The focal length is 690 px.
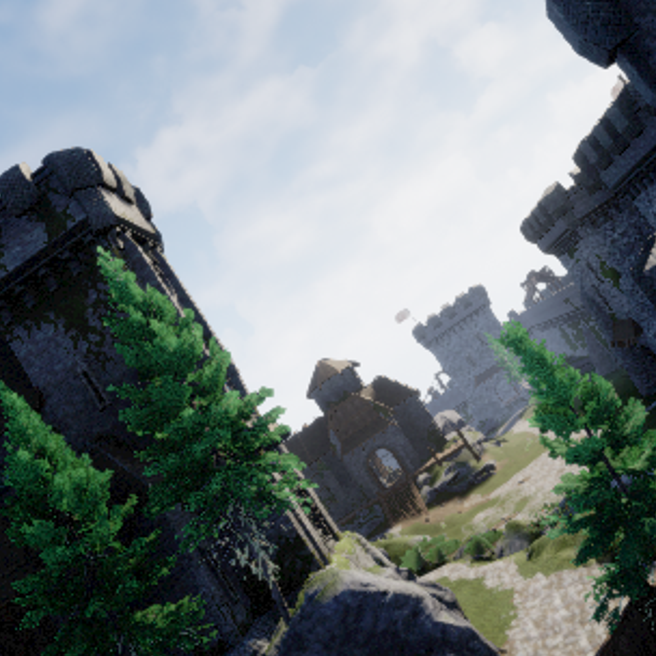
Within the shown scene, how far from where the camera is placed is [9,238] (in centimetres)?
2845

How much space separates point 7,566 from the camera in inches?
994

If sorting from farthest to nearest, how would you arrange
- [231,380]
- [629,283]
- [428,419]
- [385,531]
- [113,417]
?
[428,419] → [385,531] → [629,283] → [231,380] → [113,417]

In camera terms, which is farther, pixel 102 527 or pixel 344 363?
pixel 344 363

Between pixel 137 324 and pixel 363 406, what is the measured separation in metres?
45.6

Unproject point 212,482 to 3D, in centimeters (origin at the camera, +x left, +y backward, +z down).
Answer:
(339, -2009, 446)

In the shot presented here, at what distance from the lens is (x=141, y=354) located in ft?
69.9

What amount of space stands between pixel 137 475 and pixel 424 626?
1113cm

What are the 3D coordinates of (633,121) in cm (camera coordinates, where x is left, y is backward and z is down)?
(-1379, -3142, -937)

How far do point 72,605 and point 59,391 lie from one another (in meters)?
9.62

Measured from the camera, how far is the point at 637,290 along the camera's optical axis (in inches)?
1877

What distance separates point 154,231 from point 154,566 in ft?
59.6

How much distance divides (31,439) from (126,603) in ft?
20.3

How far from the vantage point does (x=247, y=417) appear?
22.5 m

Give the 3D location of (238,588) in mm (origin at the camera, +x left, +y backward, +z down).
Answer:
(3458, -26463, 9889)

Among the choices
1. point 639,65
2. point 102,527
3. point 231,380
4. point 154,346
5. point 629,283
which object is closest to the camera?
point 639,65

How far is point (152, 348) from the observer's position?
843 inches

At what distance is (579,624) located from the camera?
2391 cm

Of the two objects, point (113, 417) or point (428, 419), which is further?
point (428, 419)

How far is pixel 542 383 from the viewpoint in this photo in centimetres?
2155

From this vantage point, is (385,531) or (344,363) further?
(344,363)

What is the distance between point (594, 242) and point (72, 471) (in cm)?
3997

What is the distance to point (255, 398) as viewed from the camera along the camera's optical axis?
21.9 metres
